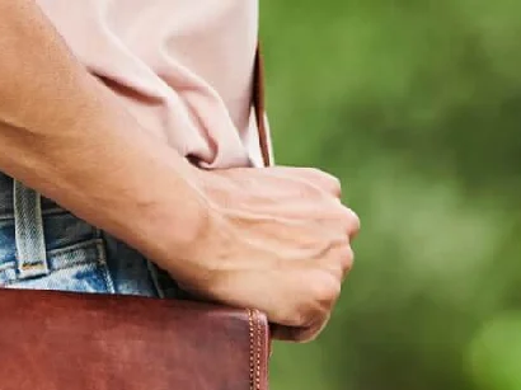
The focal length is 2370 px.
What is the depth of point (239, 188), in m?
1.372
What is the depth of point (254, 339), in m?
1.320
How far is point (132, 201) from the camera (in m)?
1.289
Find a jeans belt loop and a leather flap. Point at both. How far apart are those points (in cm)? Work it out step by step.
Jeans belt loop: at (29, 233), depth ≈ 131.6 cm
Leather flap: at (75, 389), depth ≈ 129.8 cm
Offset across the image ≈ 9.1 cm
Depth offset = 131.6 - 129.8 = 1.8 cm
Straight-line distance = √(offset across the image² + depth offset²) = √(9.1² + 1.8²) = 9.3 cm
